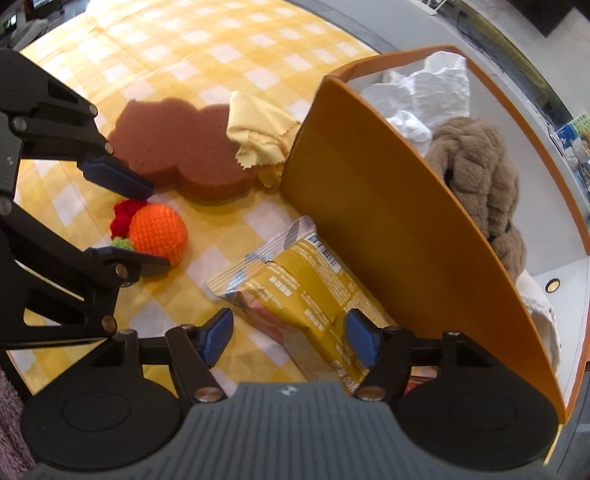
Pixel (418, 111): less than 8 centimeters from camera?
Nope
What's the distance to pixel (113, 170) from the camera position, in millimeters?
About 121 millimeters from the camera.
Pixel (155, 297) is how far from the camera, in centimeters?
The depth is 16.7 centimeters.
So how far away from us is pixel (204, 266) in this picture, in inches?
The depth is 7.2 inches.
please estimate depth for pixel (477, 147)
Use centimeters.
About 12.4 centimeters.
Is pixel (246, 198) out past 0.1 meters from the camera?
Yep
